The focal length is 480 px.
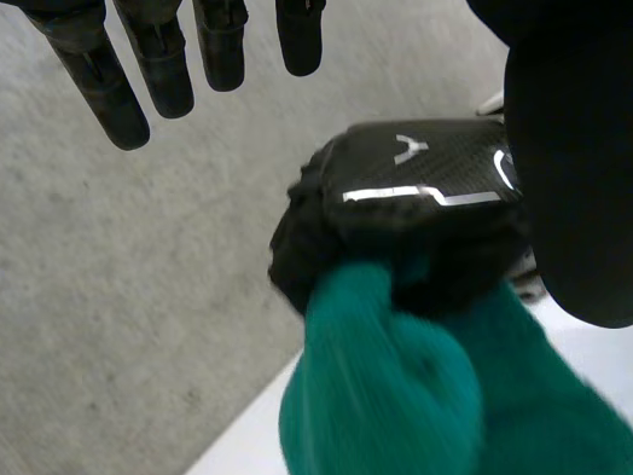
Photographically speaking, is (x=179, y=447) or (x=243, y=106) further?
(x=243, y=106)

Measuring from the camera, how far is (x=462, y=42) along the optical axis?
176.0cm

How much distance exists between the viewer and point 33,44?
2.111 feet

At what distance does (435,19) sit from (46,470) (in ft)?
5.44

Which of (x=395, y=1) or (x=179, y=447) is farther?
(x=395, y=1)

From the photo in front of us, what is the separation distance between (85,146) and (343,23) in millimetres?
797

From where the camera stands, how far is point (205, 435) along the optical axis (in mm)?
671

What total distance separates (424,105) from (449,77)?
26.1cm

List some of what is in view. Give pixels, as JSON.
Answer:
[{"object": "green towel", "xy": [436, 433]}]

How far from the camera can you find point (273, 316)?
2.679 ft

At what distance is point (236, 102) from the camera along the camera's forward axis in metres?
0.88

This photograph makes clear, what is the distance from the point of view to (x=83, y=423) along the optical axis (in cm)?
56.5

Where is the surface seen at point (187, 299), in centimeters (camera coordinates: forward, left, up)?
(70.8, 19.3, -9.3)

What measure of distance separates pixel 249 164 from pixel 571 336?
59.1cm

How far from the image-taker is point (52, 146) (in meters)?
0.63

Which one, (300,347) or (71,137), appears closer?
(71,137)

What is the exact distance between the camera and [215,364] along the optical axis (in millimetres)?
712

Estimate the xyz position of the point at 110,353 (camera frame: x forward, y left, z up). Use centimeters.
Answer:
(60.8, 26.8, -15.1)
